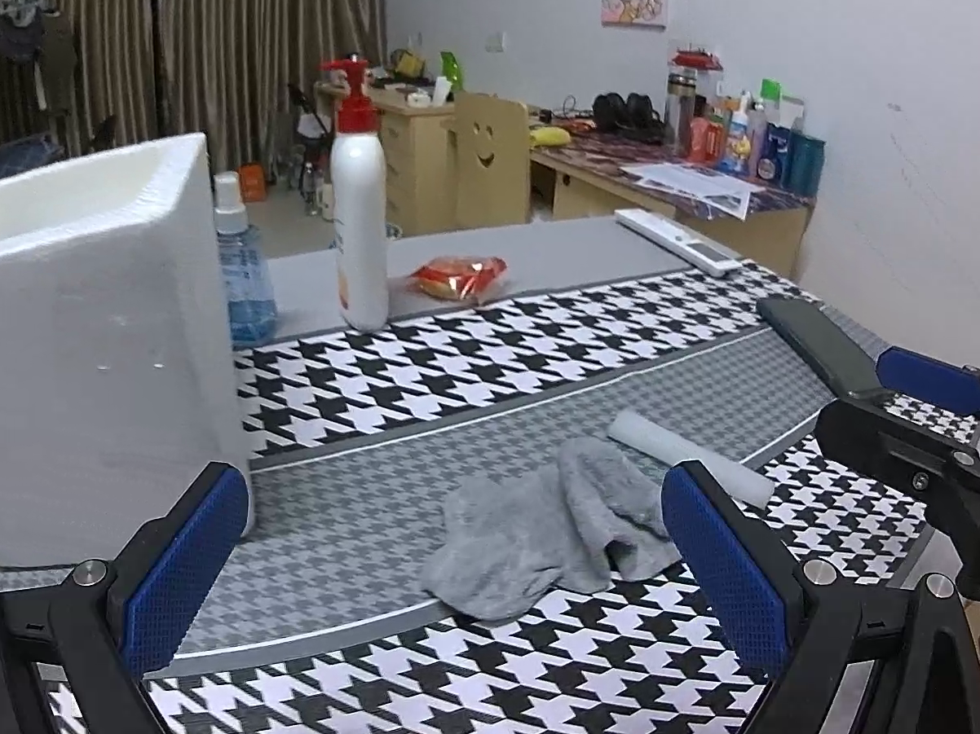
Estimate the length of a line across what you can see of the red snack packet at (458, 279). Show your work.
Actual size ~ 7.6 cm
Opposite edges: (408, 279), (498, 279)
Apparent size = 498 - 408 = 90 px
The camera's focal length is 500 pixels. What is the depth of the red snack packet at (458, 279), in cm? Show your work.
Distance from the camera = focal length * actual size / apparent size = 500 * 7.6 / 90 = 42.2 cm
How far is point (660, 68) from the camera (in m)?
1.280
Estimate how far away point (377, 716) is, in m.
0.141
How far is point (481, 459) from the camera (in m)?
0.265
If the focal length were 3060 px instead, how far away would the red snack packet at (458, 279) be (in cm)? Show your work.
Distance from the camera = focal length * actual size / apparent size = 3060 * 7.6 / 90 = 258.4 cm
